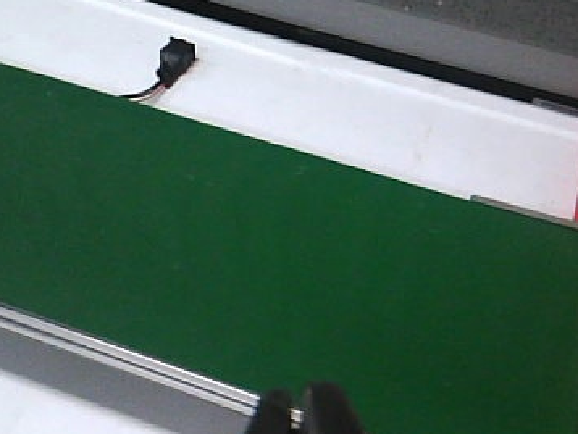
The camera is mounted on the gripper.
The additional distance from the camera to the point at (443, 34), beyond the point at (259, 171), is 136 millimeters.
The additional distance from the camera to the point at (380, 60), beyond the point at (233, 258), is 219 millimeters.
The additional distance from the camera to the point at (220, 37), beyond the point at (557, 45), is 83 millimeters.
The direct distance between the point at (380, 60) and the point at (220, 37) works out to 124 millimeters.
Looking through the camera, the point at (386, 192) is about 428 millimeters away.
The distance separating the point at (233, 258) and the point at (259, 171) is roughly 61 millimeters.
